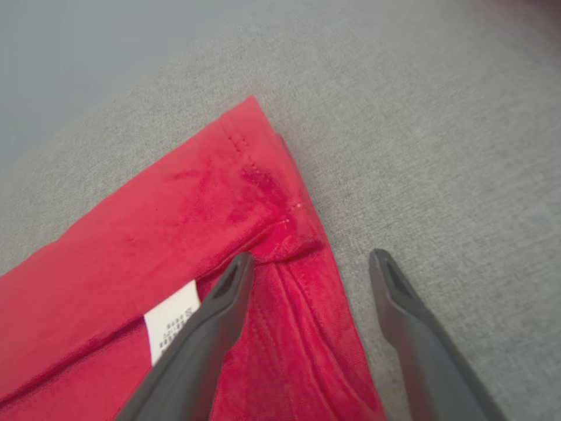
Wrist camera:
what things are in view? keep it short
Red fabric with a white tag, a grey textured surface and two dark gripper fingers.
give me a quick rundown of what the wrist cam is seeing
A red piece of fabric with stitched edges and a small white tag lies on a grey textured surface. Two dark gripper fingers reach in from the bottom edge, one of them over the fabric. There's a blurry dark reddish patch in the top right corner.
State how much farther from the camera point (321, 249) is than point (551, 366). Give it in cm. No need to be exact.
4
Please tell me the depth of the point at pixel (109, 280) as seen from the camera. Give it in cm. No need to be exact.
15
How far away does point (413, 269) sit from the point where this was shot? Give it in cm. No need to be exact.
9
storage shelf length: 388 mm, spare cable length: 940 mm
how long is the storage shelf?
388 mm
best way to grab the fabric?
Pinch a folded edge gently.
